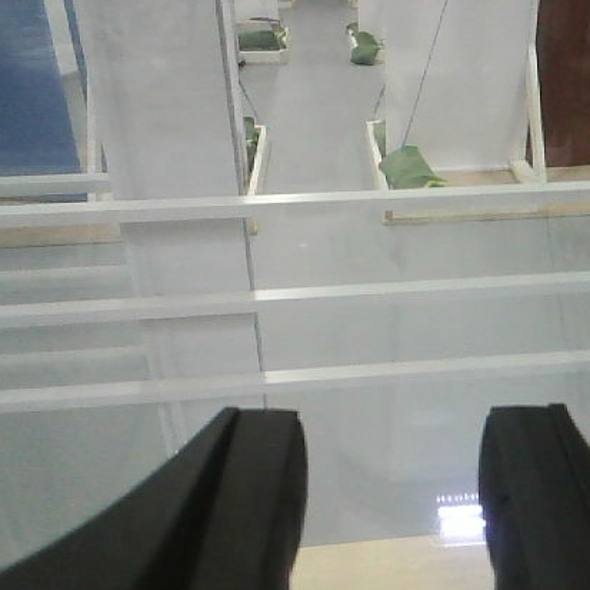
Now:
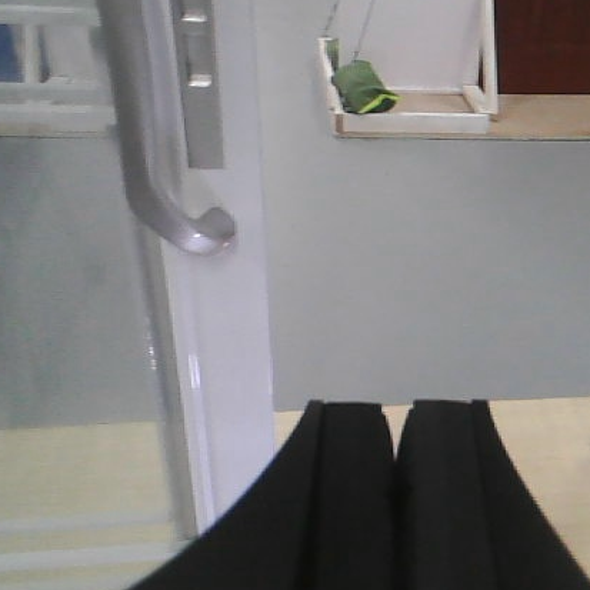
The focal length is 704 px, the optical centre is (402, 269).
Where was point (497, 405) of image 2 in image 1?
hidden
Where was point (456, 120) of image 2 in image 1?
[506, 199]
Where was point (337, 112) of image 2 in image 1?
[386, 199]
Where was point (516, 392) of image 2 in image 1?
out of view
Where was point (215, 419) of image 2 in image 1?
out of view
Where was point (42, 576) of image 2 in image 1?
out of view
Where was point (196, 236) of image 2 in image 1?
hidden
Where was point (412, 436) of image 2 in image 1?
on the gripper
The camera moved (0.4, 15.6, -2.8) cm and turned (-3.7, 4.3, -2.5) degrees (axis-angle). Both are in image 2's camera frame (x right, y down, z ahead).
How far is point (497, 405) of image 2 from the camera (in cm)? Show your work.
Same point in image 1: hidden, so can't triangulate
Estimated depth ≈ 149.7 cm
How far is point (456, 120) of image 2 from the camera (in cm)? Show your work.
Same point in image 1: (506, 199)
Lens distortion: small
With the camera's turn undone = (506, 199) rotated by (3.7, -4.3, 2.5) degrees = (457, 157)
Disparity in y = 157 − 120 = 37 px
Pixels from centre = 157 − 269 = -112 px
Depth = (focal length × move down − pixels from centre × move ahead) / disparity = (704 × 15.6 − (-112) × (-2.8)) / 37 = (10982.4 − 313.6) / 37 = 10668.8 / 37 = 288.3 cm
